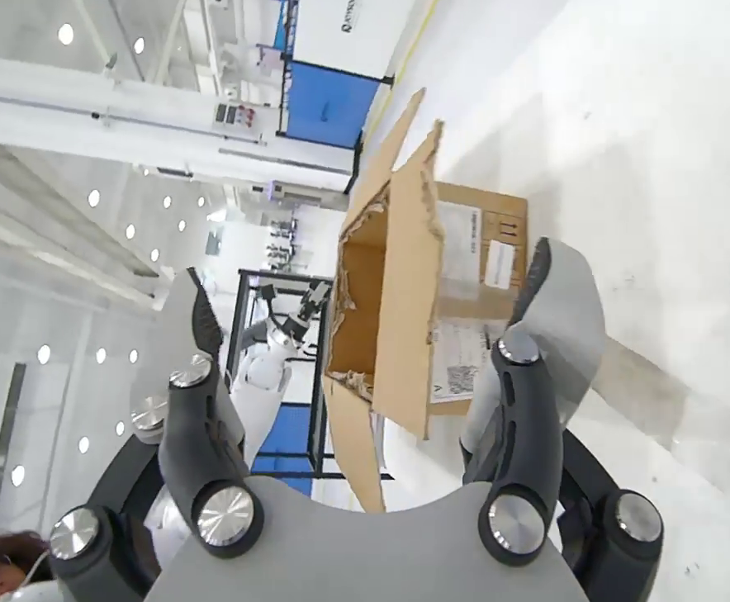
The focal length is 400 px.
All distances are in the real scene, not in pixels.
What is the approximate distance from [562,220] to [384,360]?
22.2 centimetres

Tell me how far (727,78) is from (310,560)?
34.1cm

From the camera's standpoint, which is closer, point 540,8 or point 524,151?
point 524,151

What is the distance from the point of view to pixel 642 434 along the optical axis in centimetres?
27.6

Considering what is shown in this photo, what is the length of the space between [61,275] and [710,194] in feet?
19.306

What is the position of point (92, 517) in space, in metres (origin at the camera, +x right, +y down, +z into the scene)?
(-0.049, 0.039, 0.076)

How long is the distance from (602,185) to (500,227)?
0.356 ft

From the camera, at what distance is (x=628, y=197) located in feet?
0.977

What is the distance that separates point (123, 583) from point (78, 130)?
4615 mm

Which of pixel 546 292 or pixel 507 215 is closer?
pixel 546 292

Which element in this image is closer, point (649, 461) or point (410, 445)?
point (649, 461)

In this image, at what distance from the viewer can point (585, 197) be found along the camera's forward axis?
0.346 metres

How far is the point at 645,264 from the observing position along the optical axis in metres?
0.282

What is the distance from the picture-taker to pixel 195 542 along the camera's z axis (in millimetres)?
62

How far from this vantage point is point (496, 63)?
1863mm

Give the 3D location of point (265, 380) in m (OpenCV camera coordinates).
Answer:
(-0.224, 0.173, 0.898)

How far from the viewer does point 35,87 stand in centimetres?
321.6

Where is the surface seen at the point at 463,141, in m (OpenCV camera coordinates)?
(0.153, -0.256, 0.617)

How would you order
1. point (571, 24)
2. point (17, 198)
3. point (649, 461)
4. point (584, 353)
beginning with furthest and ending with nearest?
1. point (17, 198)
2. point (571, 24)
3. point (649, 461)
4. point (584, 353)

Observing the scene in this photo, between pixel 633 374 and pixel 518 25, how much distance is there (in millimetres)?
2000

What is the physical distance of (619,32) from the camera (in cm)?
30.6

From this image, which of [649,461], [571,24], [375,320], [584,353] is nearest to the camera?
[584,353]

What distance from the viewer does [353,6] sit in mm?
3047
